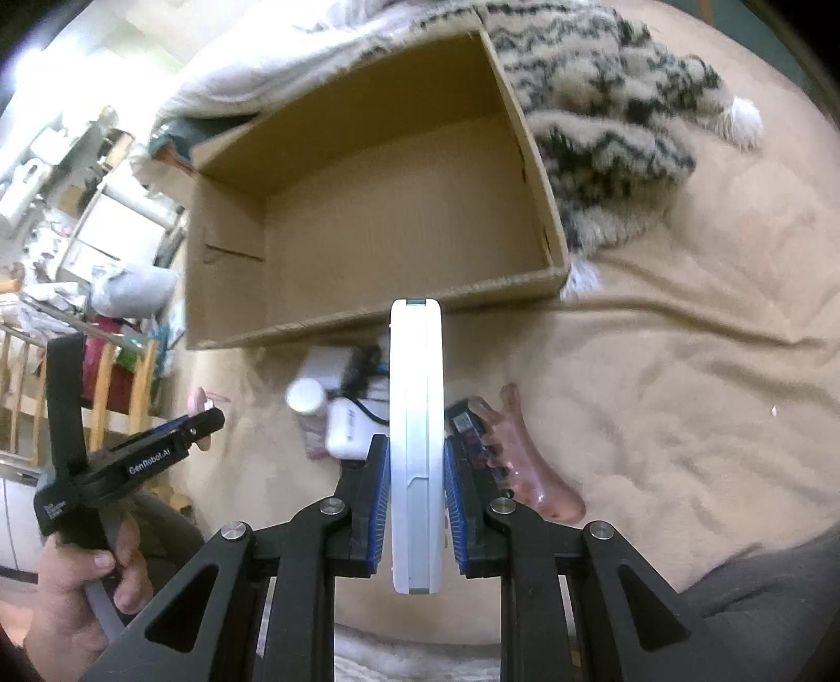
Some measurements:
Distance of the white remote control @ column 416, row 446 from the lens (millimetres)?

111 mm

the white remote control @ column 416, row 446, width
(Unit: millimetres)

19 mm

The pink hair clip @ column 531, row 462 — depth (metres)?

0.181 m

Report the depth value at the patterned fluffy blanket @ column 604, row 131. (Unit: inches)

6.1 in

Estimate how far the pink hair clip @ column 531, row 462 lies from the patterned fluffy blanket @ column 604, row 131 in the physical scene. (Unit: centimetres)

23.4 cm

